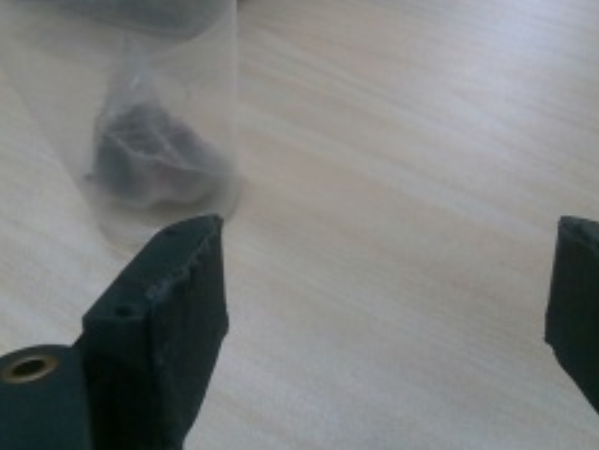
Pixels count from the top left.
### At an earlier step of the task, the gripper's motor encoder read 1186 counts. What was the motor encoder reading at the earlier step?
The motor encoder reading was 1186 counts.

### Say how far the spot at pixel [119, 70] is from the spot at pixel [70, 245]. Use mm.
72

### The spot at pixel [320, 297]: more than 80 mm from the lens or not?
yes

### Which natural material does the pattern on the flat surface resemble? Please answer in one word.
Wood

### Assess if the spot at pixel [422, 343] is at a larger distance from the camera than the spot at pixel [119, 70].
yes

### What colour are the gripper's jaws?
The gripper's jaws are black.

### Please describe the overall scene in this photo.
A gripper's two jaws are held open over a flat surface. Towards the upper left, a translucent plastic item can be seen with a dark, blurry shape within or behind it. The area of the surface between the jaws is empty.

